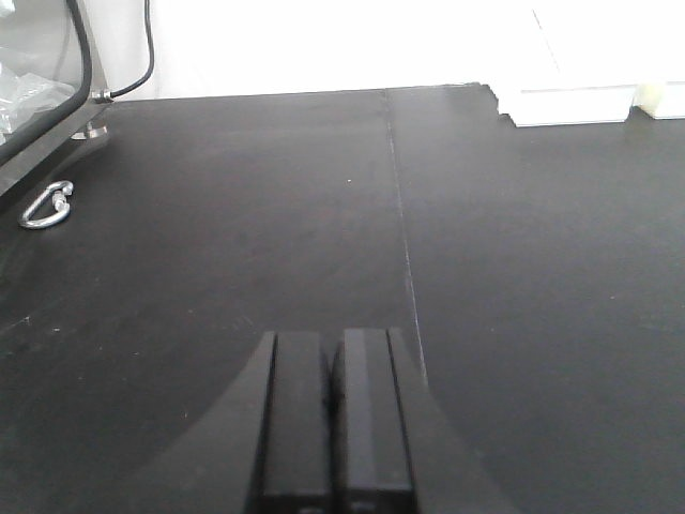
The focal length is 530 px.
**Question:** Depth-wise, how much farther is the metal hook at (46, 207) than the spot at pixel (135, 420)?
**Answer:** Something like 240 mm.

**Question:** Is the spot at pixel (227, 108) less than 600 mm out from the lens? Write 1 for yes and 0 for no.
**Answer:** 0

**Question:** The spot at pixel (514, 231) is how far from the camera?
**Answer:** Roughly 440 mm.

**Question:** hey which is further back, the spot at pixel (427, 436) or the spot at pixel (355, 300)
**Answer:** The spot at pixel (355, 300) is the farther one.

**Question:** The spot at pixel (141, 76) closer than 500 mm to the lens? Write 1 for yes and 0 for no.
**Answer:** 0

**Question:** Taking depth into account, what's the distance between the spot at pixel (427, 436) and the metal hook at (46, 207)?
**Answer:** About 551 mm apart.

